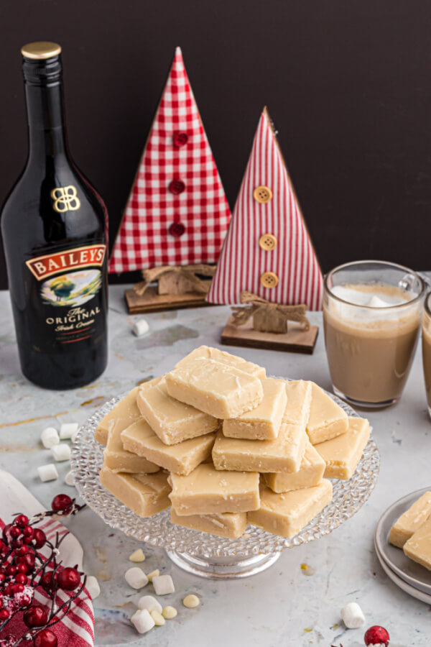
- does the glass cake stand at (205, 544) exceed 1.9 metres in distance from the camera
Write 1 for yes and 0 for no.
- 0
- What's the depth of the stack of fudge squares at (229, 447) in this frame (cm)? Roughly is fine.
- about 77 centimetres
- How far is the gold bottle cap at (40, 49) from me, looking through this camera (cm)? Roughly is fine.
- about 86 centimetres
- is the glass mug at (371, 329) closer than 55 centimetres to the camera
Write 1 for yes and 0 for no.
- 0
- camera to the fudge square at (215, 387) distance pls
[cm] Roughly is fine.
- about 78 centimetres
